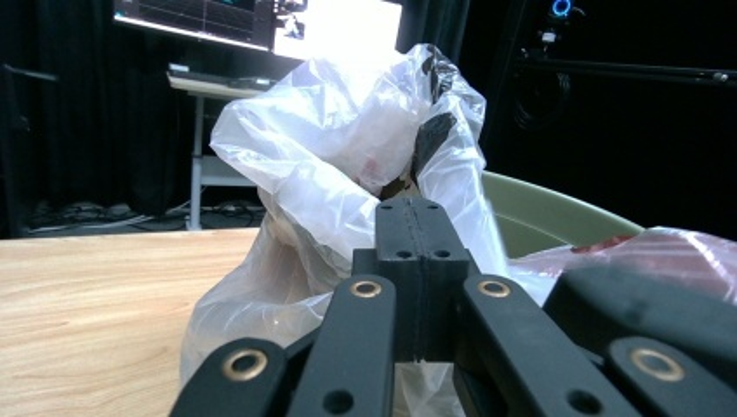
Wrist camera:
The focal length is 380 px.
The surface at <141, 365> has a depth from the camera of 30.5 centimeters.
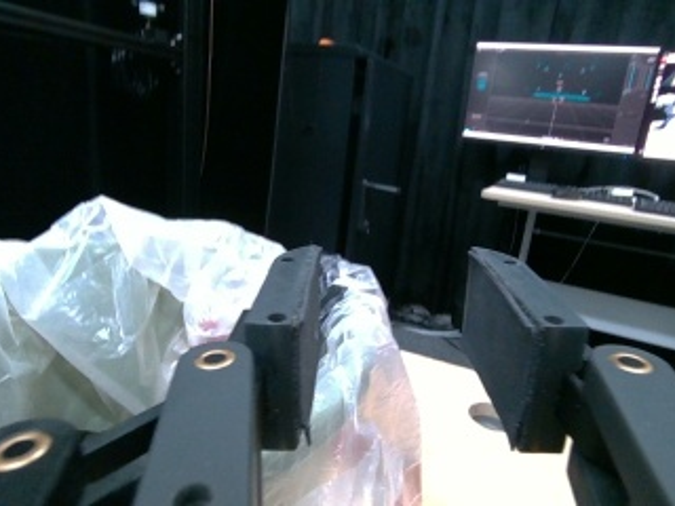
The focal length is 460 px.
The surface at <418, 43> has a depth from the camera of 201.0 centimeters.
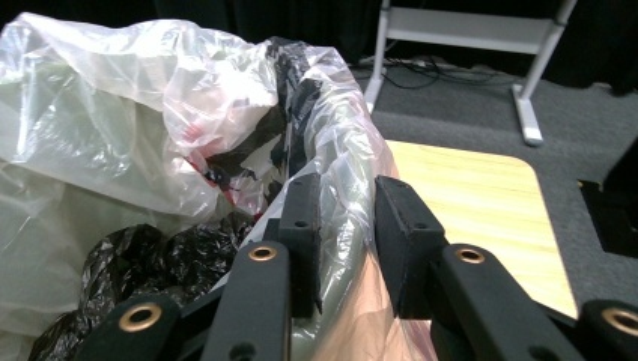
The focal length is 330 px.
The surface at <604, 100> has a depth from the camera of 160.8 centimeters.
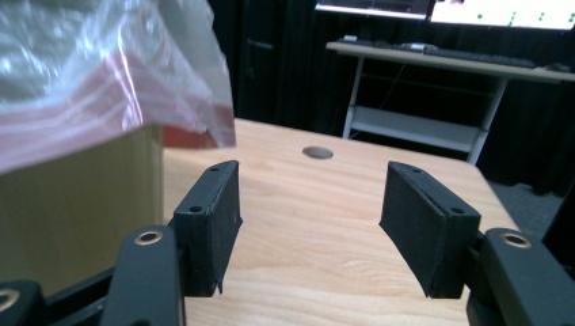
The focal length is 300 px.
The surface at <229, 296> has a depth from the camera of 21.7 centimeters.
